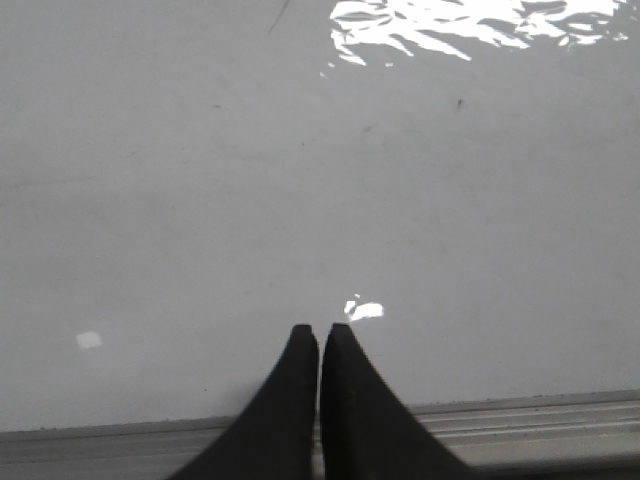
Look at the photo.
> closer one? pixel (2,233) / pixel (299,373)
Pixel (299,373).
> need distance pixel (239,351) to pixel (2,233)
(Unit: cm) A rough figure will do.
8cm.
> From pixel (187,415), how far is pixel (9,201)? (Unit: cm) A rough figure will do.
8cm.
> If I drew a straight line from pixel (299,373) to pixel (217,400), how long would it be? (Unit: cm) A rough figure will do.
7cm.
> distance camera pixel (184,123)
(Unit: cm) A rough figure will do.
15cm.
> what is distance of pixel (217,400) to the camera
(Unit: cm) A rough figure will do.
14cm.
> What distance separates pixel (9,201) from the camera? (Unit: cm) A rough figure will do.
15cm.
> what depth is pixel (239,351) at
(Unit: cm) A rough figure will do.
14cm.
